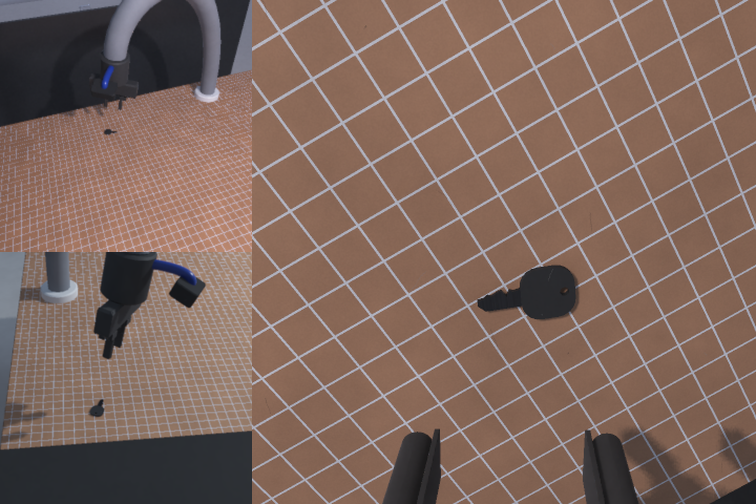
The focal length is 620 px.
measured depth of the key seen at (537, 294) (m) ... 0.266
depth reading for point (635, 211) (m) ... 0.261
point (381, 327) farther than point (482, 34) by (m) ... 0.040
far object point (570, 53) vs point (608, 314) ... point (608, 314)
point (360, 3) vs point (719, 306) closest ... point (360, 3)
